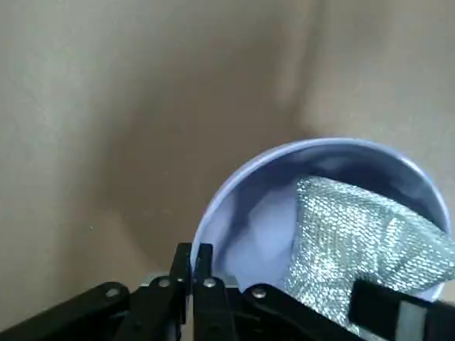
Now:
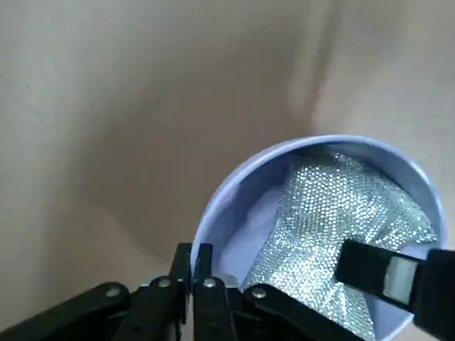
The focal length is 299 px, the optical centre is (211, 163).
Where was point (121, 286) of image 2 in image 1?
on the gripper
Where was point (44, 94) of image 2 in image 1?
[39, 76]
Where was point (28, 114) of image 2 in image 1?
[24, 97]
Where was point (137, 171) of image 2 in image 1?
[135, 154]
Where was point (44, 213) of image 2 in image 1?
[44, 198]
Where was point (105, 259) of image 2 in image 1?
[107, 244]
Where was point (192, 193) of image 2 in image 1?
[192, 176]
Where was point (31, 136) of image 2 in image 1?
[28, 120]
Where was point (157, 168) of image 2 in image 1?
[155, 150]
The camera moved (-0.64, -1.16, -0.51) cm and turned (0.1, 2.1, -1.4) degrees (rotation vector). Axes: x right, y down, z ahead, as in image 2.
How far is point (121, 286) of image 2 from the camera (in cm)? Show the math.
Match in image 1: it moves with the camera, so can't triangulate
Depth by eye ≈ 10.9 cm
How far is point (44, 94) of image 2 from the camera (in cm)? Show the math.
Match in image 1: (39, 76)
Lens distortion: small
With the camera's turn undone = (39, 76) rotated by (-0.1, -2.1, 1.4) degrees = (26, 70)
Disparity in y = 70 - 94 = -24 px
Pixels from centre = 70 - 163 = -93 px
Depth = (focal length × move down - pixels from centre × move ahead) / disparity = (299 × (-1.16) - (-93) × (-0.51)) / (-24) = (-346.84 - 47.43) / (-24) = -394.27 / (-24) = 16.4 cm
